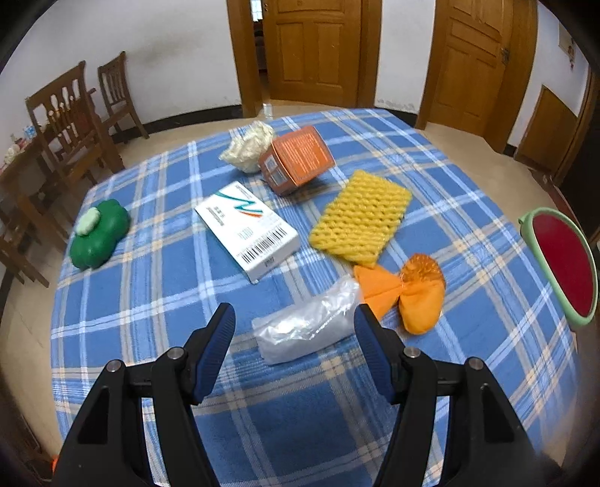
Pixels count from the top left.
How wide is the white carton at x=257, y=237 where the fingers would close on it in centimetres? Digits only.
5
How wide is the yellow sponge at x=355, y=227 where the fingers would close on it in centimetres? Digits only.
6
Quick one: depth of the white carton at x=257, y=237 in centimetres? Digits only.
17
